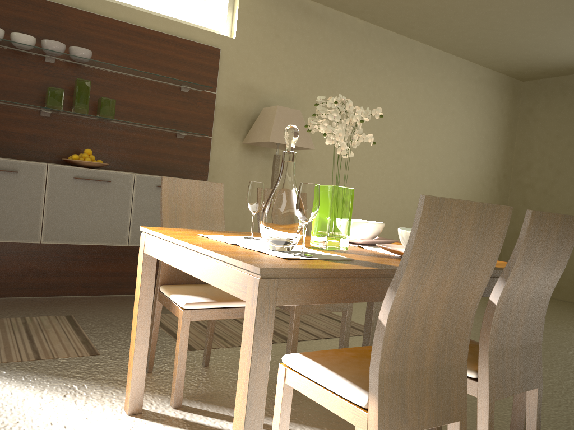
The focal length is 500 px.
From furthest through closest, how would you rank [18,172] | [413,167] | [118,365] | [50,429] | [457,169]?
1. [457,169]
2. [413,167]
3. [18,172]
4. [118,365]
5. [50,429]

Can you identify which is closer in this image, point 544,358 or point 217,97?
point 544,358

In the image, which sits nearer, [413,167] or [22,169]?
[22,169]

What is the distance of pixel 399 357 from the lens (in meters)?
1.30

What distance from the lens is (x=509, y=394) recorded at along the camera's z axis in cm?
167

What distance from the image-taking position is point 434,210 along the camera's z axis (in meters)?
1.20

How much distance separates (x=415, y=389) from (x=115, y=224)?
300 cm

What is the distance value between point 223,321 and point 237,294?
8.01 feet

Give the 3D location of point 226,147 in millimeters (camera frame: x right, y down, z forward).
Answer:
(-567, -636, 4681)

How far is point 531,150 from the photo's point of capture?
701 cm

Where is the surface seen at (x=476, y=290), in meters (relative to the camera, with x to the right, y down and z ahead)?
(0.54, 0.21, 1.41)

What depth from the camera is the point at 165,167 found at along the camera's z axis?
4330 mm

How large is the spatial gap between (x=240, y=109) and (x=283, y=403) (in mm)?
3557

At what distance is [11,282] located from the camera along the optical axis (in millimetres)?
3749

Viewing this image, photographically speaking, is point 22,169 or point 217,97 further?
point 217,97

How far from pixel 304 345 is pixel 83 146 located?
7.63ft

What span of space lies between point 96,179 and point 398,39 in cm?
385

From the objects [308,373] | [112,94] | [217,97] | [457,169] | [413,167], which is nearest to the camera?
[308,373]

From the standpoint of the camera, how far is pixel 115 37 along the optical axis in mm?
4009

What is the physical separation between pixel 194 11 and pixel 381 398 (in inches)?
163

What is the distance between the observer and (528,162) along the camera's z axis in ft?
23.1

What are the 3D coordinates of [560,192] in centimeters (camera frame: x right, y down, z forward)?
(366, -30, 664)

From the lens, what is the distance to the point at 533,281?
167cm
